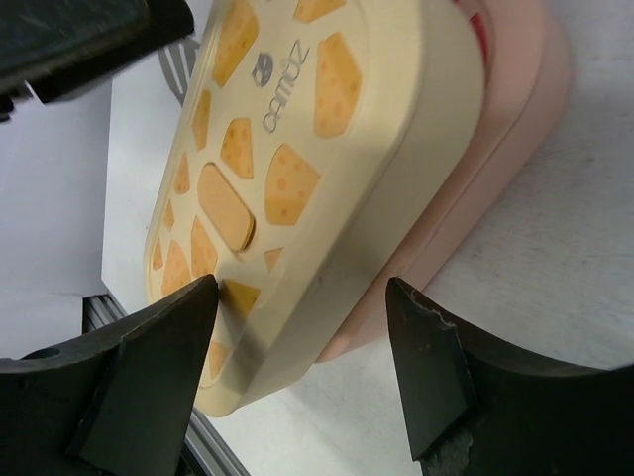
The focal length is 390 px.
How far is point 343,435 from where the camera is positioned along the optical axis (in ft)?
0.795

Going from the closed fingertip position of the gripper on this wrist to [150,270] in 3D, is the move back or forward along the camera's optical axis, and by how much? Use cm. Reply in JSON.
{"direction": "forward", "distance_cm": 4.6}

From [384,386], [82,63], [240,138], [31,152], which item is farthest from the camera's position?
[31,152]

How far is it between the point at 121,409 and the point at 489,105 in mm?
127

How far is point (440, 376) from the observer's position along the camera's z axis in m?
0.087

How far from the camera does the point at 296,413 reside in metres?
0.274

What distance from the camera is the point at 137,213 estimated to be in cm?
46.8

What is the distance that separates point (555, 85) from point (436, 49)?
65mm

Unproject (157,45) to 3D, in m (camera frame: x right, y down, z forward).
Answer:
(-0.063, -0.078, 0.151)

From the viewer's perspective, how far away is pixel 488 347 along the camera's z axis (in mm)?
82

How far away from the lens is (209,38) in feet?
0.451

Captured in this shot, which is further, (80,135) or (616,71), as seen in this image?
(80,135)

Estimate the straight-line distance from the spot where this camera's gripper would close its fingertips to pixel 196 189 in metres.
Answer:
0.056

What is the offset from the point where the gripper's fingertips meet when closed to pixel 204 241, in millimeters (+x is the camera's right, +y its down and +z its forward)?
(-37, -17, 1)

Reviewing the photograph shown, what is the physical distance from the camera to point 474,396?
69 mm

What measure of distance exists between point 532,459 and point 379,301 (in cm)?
10.4

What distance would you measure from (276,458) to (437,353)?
254 millimetres

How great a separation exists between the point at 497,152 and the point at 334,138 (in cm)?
5.8

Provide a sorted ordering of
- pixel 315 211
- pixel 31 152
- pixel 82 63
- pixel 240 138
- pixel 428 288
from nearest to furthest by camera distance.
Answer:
pixel 315 211 → pixel 240 138 → pixel 82 63 → pixel 428 288 → pixel 31 152

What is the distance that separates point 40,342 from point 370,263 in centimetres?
69.2

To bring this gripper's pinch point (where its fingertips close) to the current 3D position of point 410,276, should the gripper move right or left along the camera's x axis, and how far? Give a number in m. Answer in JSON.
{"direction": "right", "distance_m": 0.044}

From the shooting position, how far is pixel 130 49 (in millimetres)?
151

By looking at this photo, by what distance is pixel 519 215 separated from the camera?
0.161 m

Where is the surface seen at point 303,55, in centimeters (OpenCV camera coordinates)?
(-0.4, -5.1, 10.4)

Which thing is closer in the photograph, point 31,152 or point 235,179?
point 235,179

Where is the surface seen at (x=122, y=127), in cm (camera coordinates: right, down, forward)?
(-24.9, -14.9, 49.2)

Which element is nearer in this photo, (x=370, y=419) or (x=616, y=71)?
(x=616, y=71)
